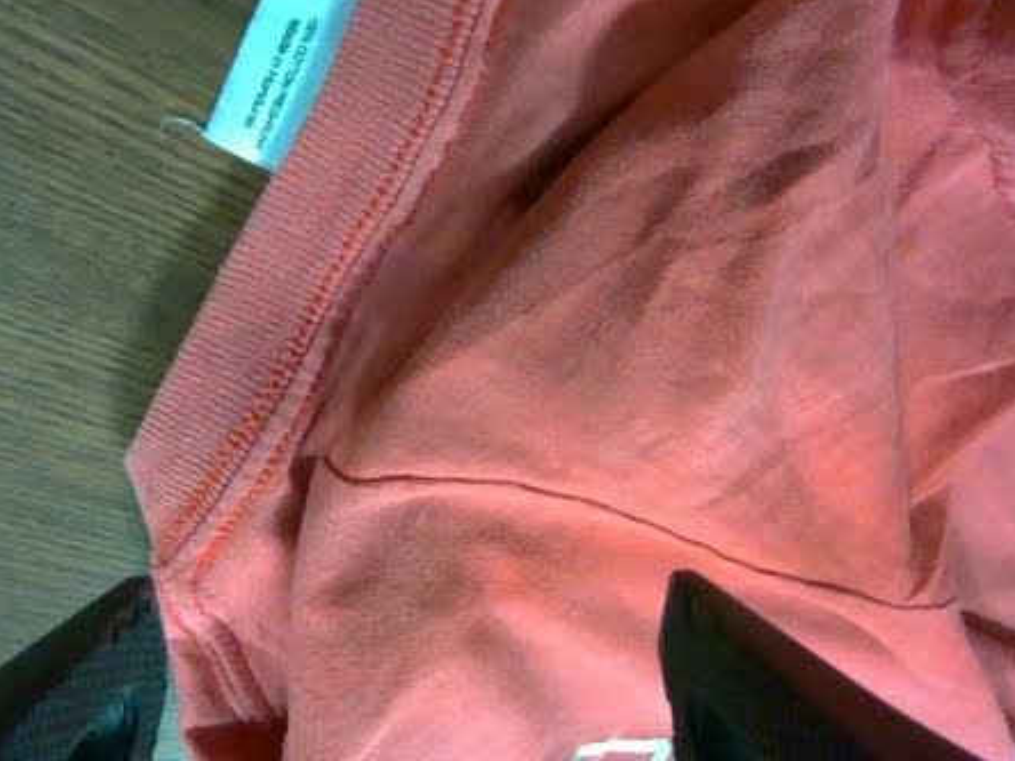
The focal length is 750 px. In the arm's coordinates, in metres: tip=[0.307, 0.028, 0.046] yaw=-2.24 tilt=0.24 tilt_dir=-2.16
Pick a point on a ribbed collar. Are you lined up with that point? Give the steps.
Ribbed collar: at (302, 302)
Going straight down, the gripper lands at: (352, 421)
Offset right in the image ≈ -0.007 m
Offset up in the image ≈ 0.022 m
Image right, in the arm's axes = (cos(yaw), sin(yaw)) = (cos(-2.24), sin(-2.24)) = (-0.620, -0.784)
Image up, in the arm's axes = (-sin(yaw), cos(yaw)) = (0.784, -0.620)
Move = offset right · image right + offset up · image up = -0.007 · (-0.620, -0.784) + 0.022 · (0.784, -0.620) = (0.022, -0.008) m
Goal = tip + move = (0.307, 0.028) + (0.022, -0.008) = (0.329, 0.020) m
Distance to move = √(0.022² + (-0.008)²) = 0.023 m
Lined up (within 0.02 m)? 0.023 ≥ 0.02, so no
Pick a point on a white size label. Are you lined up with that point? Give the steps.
White size label: at (284, 51)
Going straight down, the gripper lands at: (352, 421)
Offset right in the image ≈ -0.007 m
Offset up in the image ≈ 0.064 m
Image right, in the arm's axes = (cos(yaw), sin(yaw)) = (cos(-2.24), sin(-2.24)) = (-0.620, -0.784)
Image up, in the arm's axes = (-sin(yaw), cos(yaw)) = (0.784, -0.620)
Move = offset right · image right + offset up · image up = -0.007 · (-0.620, -0.784) + 0.064 · (0.784, -0.620) = (0.055, -0.034) m
Goal = tip + move = (0.307, 0.028) + (0.055, -0.034) = (0.362, -0.006) m
Distance to move = √(0.055² + (-0.034)²) = 0.065 m
Lined up (within 0.02 m)? 0.065 ≥ 0.02, so no
